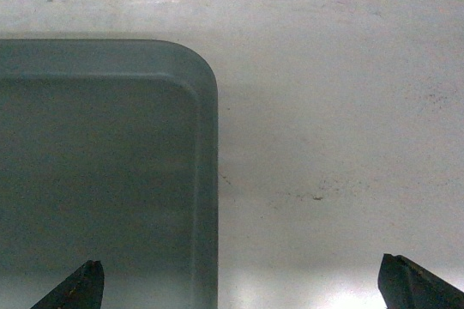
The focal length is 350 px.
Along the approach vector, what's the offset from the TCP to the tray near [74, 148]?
2.8 in
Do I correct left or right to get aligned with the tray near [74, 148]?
left
